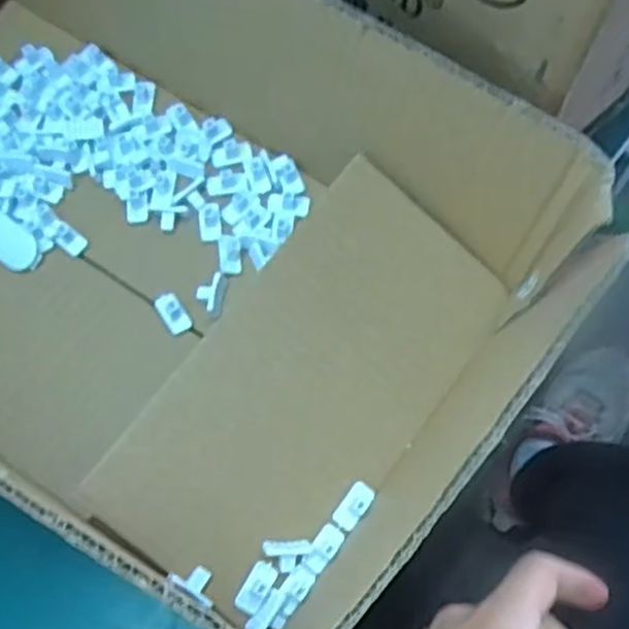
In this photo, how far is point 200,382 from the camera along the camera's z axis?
30.6 centimetres

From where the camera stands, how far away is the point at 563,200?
1.032 feet

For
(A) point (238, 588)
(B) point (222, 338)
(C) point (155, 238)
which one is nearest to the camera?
(A) point (238, 588)

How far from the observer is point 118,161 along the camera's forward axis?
0.384 meters

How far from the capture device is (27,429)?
0.322 metres

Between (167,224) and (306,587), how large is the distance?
18.6cm

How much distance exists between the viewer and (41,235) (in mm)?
365

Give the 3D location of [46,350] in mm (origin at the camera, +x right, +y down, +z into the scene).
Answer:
(-123, 17, 342)

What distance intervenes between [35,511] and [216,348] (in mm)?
112

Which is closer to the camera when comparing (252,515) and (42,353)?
(252,515)

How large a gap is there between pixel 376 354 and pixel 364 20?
5.30 inches

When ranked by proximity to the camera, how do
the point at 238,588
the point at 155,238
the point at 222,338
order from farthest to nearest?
the point at 155,238 → the point at 222,338 → the point at 238,588

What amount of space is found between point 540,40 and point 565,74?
0.017m

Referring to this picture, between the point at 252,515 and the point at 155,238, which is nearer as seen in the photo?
the point at 252,515

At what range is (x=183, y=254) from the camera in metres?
0.367

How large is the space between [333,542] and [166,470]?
0.074 meters

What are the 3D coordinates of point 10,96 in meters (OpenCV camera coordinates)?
(-0.157, -0.111, 0.401)

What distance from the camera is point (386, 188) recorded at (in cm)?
35.1

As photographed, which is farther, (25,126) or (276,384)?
(25,126)

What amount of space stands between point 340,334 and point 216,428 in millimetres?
70

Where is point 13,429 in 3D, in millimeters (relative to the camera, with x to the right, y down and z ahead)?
(-132, 51, 321)

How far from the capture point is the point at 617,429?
3.181ft

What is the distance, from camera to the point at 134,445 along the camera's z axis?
286mm
